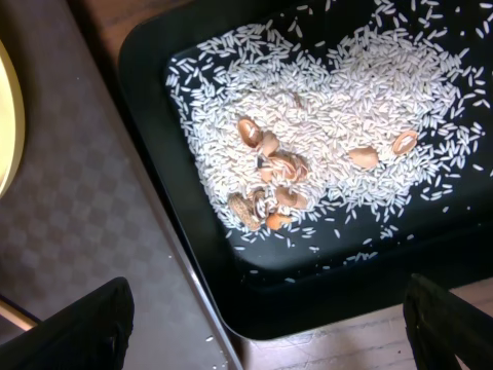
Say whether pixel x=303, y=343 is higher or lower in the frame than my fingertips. Lower
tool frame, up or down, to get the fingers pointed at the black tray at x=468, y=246 Down
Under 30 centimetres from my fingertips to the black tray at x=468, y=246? Yes
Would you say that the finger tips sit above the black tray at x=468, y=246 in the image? No
